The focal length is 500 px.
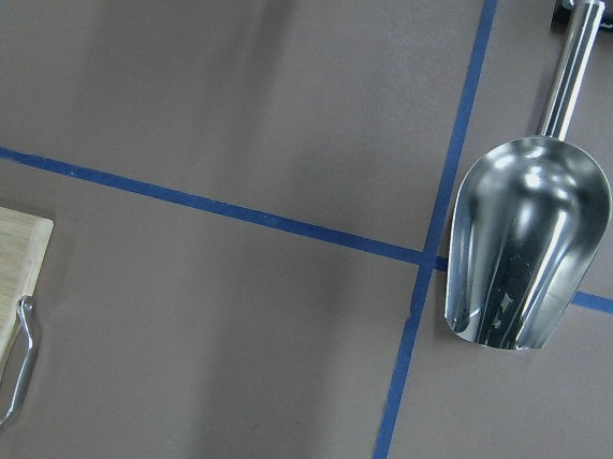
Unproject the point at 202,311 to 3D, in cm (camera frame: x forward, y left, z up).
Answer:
(37.7, 7.9, -6.2)

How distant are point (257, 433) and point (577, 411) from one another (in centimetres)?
22.7

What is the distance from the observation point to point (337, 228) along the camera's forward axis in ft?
1.225

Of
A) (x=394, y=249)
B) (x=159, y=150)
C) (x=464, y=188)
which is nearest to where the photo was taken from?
(x=464, y=188)

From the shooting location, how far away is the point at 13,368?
1.254 ft

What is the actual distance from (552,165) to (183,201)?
0.873 ft

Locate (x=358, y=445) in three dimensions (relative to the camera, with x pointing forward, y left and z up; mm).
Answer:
(357, -37, -155)

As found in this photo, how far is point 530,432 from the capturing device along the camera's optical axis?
347 millimetres

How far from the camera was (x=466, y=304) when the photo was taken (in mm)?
345

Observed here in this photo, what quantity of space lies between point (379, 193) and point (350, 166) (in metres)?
0.030

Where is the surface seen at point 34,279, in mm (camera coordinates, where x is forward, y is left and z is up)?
(387, 211, -39)

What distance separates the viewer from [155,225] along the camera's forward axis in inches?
15.22

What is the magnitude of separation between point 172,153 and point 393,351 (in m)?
0.226

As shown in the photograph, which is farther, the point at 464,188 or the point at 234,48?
the point at 234,48

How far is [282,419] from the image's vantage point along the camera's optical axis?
0.363m

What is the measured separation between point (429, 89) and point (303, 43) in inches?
4.16

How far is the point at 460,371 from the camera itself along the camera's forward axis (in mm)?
355

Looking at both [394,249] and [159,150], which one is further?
[159,150]

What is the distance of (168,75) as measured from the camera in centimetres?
39.8

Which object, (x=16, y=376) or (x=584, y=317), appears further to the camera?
(x=16, y=376)

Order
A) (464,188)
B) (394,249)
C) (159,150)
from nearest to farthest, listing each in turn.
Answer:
(464,188)
(394,249)
(159,150)

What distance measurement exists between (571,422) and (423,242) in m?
0.160

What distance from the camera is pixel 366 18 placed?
0.388m
